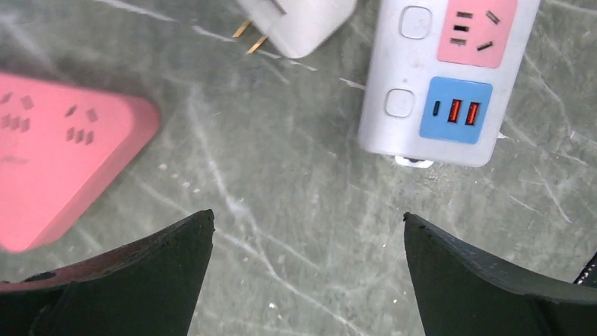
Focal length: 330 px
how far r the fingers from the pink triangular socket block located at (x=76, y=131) about 6.4 inches
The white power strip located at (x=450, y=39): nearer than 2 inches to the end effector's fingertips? no
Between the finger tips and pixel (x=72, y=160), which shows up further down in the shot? the finger tips
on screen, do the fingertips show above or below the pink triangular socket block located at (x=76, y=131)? below
